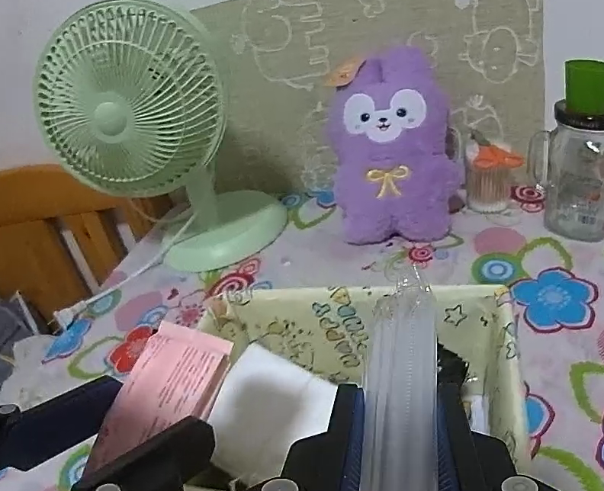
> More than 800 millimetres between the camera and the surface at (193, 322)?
No.
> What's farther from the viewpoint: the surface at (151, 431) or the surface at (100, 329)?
surface at (100, 329)
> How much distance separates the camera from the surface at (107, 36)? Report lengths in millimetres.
379
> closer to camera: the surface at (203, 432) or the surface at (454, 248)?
surface at (203, 432)
